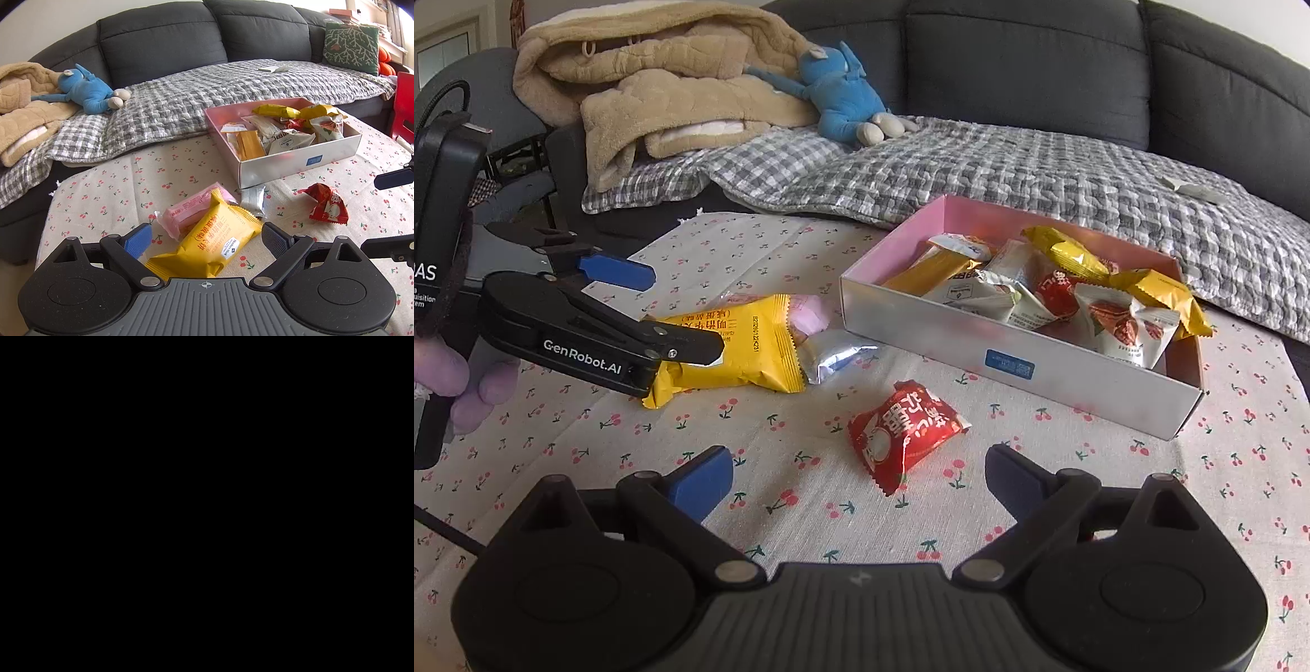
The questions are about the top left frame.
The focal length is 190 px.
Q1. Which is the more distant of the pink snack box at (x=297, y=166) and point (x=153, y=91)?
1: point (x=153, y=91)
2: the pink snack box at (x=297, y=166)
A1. 1: point (x=153, y=91)

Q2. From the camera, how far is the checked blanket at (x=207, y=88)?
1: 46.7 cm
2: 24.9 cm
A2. 1: 46.7 cm

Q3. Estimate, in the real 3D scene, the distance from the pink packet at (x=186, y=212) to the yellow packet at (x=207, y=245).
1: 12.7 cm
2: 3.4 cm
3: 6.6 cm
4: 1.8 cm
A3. 3: 6.6 cm

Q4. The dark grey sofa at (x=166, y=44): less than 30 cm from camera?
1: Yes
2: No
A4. 2: No

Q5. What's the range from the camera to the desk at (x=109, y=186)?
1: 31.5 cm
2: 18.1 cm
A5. 1: 31.5 cm

